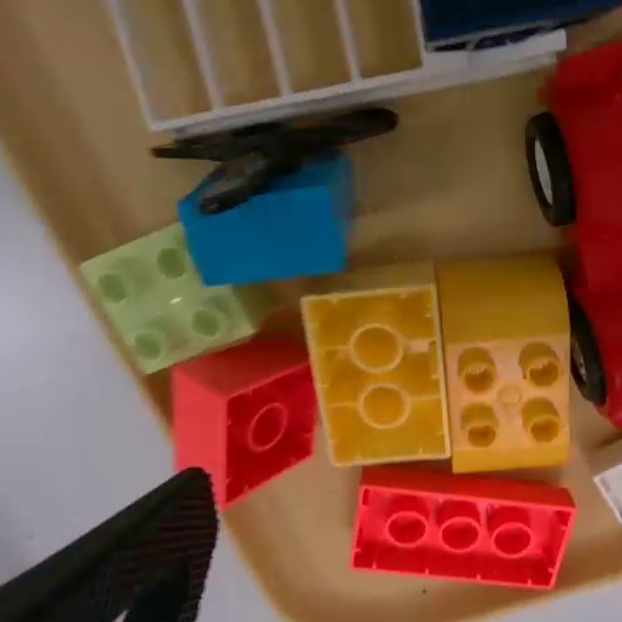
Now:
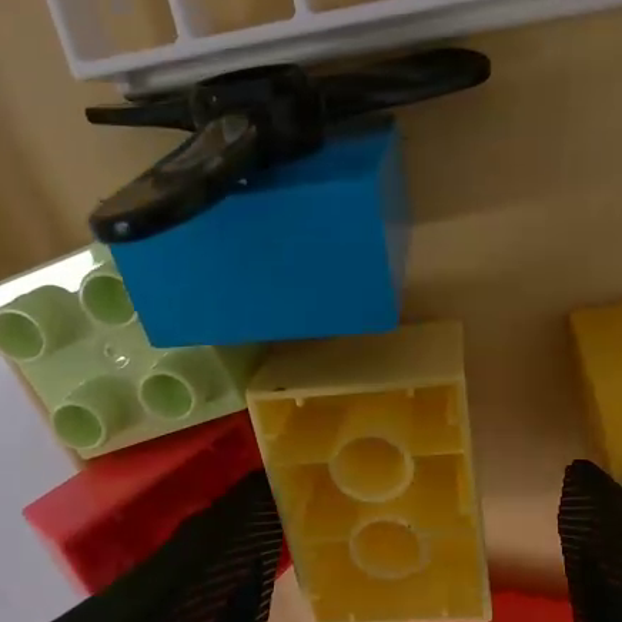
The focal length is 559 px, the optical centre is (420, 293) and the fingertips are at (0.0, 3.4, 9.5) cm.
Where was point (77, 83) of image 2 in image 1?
[148, 132]
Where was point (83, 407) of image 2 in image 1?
[151, 333]
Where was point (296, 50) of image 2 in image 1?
[282, 113]
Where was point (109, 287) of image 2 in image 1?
[172, 254]
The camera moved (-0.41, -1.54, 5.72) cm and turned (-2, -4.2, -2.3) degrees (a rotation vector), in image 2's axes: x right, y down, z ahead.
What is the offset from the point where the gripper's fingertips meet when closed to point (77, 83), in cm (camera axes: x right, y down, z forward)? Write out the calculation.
Match in image 1: (148, 132)
Lens distortion: small
Corrected for the turn = (148, 132) rotated by (2, 4.2, 2.3) degrees = (201, 106)
Parallax in x = 201 - 77 = 124 px
Pixels from centre = 201 - 420 = -219 px
Depth = (focal length * move right - pixels from centre * move ahead) / parallax = (559 * (-0.41) - (-219) * 5.72) / 124 = (-229.19 - (-1252.68)) / 124 = 1023.49 / 124 = 8.3 cm
Right of the camera = (x - centre x) * depth / focal length = (77 - 420) * 8.3 / 559 = -5.1 cm
Down from the camera = (y - centre y) * depth / focal length = (83 - 293) * 8.3 / 559 = -3.1 cm
Offset = (right, down, depth) - fingertips = (-5.1, -3.1, 8.3) - (0.0, 3.4, 9.5) = (-5.1, -6.5, -1.2) cm
Between the fingers? no
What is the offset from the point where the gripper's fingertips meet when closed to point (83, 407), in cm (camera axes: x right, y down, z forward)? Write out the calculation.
Match in image 1: (151, 333)
Lens distortion: small
Corrected for the turn = (151, 333) rotated by (2, 4.2, 2.3) degrees = (199, 303)
Parallax in x = 199 - 83 = 116 px
Pixels from centre = 199 - 420 = -221 px
Depth = (focal length * move right - pixels from centre * move ahead) / parallax = (559 * (-0.41) - (-221) * 5.72) / 116 = (-229.19 - (-1264.12)) / 116 = 1034.93 / 116 = 8.9 cm
Right of the camera = (x - centre x) * depth / focal length = (83 - 420) * 8.9 / 559 = -5.4 cm
Down from the camera = (y - centre y) * depth / focal length = (407 - 293) * 8.9 / 559 = 1.8 cm
Offset = (right, down, depth) - fingertips = (-5.4, 1.8, 8.9) - (0.0, 3.4, 9.5) = (-5.4, -1.6, -0.6) cm
Between the fingers? no
